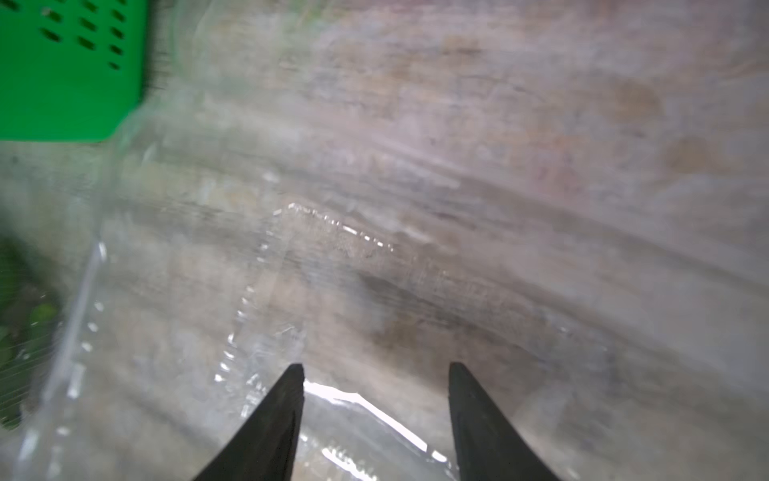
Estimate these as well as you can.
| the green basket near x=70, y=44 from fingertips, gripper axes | left: 13.8 centimetres, then up: 10.4 centimetres, then forward: 7.8 centimetres |
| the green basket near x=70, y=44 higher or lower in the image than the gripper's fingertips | higher |
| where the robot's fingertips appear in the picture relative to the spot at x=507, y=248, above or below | below |
